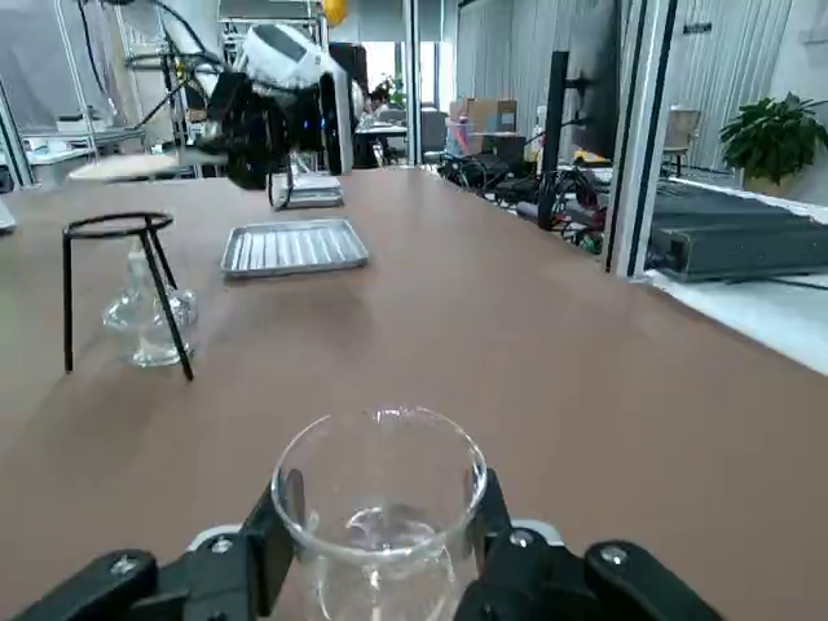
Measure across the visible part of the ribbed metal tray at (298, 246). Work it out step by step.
Physical size ≈ 20.1 cm
Edge pixels: (224, 252), (360, 242)
Apparent size = √((360 - 224)² + (252 - 242)²) = 136 px
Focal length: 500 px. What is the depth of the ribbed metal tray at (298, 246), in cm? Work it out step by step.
Distance from the camera = focal length × physical size / apparent size = 500 × 20.1 / 136 = 73.9 cm
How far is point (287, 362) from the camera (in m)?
0.445
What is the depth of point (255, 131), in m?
0.483
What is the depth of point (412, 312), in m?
0.547
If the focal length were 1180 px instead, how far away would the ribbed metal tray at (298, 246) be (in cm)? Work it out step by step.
Distance from the camera = focal length × physical size / apparent size = 1180 × 20.1 / 136 = 174.4 cm
